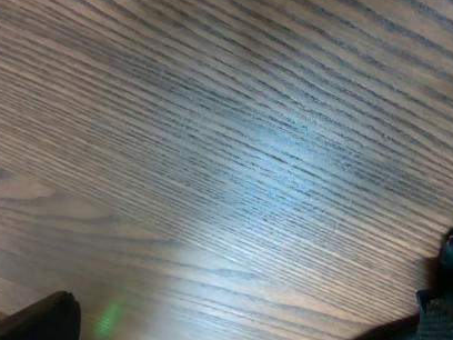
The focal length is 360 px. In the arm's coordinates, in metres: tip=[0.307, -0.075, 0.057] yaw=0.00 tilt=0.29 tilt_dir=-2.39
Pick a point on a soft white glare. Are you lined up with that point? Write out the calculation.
Soft white glare: at (273, 151)
Going straight down, the gripper lands at: (286, 172)
Error right in the image ≈ -0.006 m
Error up in the image ≈ 0.009 m
Image right, in the arm's axes = (cos(yaw), sin(yaw)) = (cos(0.00), sin(0.00)) = (1.000, 0.000)
Image up, in the arm's axes = (-sin(yaw), cos(yaw)) = (0.000, 1.000)
Move = error right × image right + error up × image up = -0.006 × (1.000, 0.000) + 0.009 × (0.000, 1.000) = (-0.006, 0.009) m
New position = tip + move = (0.307, -0.075) + (-0.006, 0.009) = (0.301, -0.066) m
Distance to move = √((-0.006)² + 0.009²) = 0.011 m
Lined up (within 0.02 m)? 0.011 < 0.02, so yes
